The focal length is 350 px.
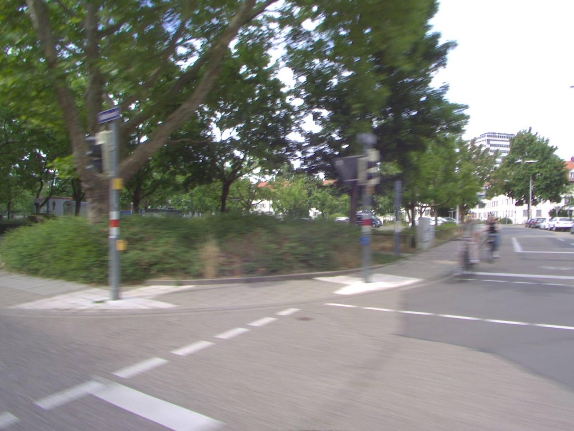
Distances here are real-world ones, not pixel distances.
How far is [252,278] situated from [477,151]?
4535 cm

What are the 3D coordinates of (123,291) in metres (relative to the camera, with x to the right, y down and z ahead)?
(-3.51, 1.57, 7.81)

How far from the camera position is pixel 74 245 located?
8.70m

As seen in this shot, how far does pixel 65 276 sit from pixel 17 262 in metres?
2.83

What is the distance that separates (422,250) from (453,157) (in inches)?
737

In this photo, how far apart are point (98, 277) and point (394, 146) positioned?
1544 cm

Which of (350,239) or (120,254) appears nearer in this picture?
(120,254)

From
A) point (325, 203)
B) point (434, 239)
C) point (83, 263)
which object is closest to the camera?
point (83, 263)

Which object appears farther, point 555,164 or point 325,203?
point 555,164

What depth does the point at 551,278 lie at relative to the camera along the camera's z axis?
910 cm

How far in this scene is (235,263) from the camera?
890 cm

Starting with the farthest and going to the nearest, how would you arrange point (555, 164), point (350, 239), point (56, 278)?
1. point (555, 164)
2. point (350, 239)
3. point (56, 278)

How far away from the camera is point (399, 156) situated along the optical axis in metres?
17.9

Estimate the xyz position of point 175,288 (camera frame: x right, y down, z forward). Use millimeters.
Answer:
(-2470, 1570, 8028)

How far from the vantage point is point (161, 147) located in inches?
392

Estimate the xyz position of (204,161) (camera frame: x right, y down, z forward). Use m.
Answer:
(-4.77, -3.04, 20.91)

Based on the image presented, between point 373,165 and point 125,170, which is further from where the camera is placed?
point 125,170

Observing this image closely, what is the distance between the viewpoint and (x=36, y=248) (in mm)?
9553

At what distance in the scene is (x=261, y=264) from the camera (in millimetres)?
8807

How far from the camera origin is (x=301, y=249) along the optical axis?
9132 mm

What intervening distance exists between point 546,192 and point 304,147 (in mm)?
68832

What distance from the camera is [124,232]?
9.26m

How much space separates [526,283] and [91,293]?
10.1 m
